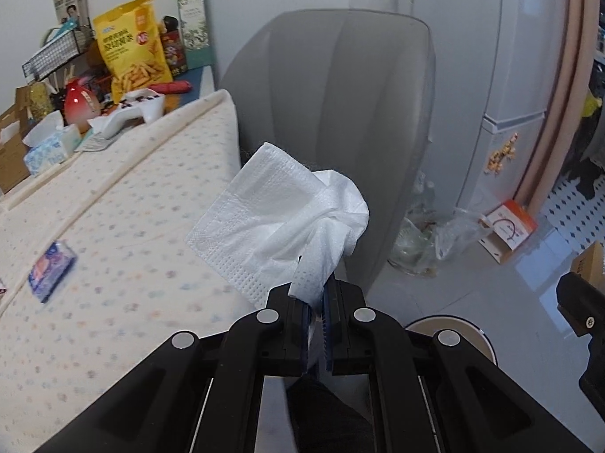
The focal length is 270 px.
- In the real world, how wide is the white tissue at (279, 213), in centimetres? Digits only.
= 5.9
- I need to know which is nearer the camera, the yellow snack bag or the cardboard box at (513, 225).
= yellow snack bag
